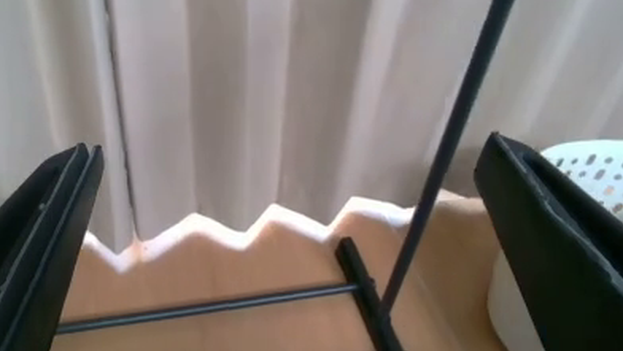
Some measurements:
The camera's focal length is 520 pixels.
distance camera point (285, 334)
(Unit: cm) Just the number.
96.4
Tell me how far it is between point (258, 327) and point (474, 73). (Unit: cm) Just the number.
59.6
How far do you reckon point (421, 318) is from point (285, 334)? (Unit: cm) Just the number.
27.5
